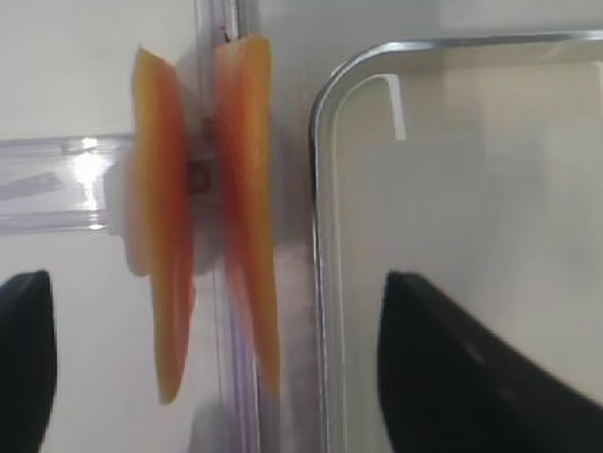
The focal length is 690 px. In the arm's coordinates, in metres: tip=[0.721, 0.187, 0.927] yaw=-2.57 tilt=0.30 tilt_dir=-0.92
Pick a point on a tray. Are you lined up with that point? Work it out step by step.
Tray: pixel (494, 165)
Where the gripper would land: (222, 188)
Gap right in the image ≈ 0.099 m
Gap up in the image ≈ 0.006 m
Image right, in the arm's axes = (cos(yaw), sin(yaw)) = (cos(-2.57), sin(-2.57)) = (-0.841, -0.541)
Image up, in the arm's axes = (-sin(yaw), cos(yaw)) = (0.541, -0.841)
Move = gap right × image right + gap up × image up = 0.099 × (-0.841, -0.541) + 0.006 × (0.541, -0.841) = (-0.080, -0.059) m
New position = tip + move = (0.721, 0.187) + (-0.080, -0.059) = (0.641, 0.128) m
Length of the move = √((-0.080)² + (-0.059)²) = 0.099 m
Lined up (within 0.02 m)? 0.099 ≥ 0.02, so no
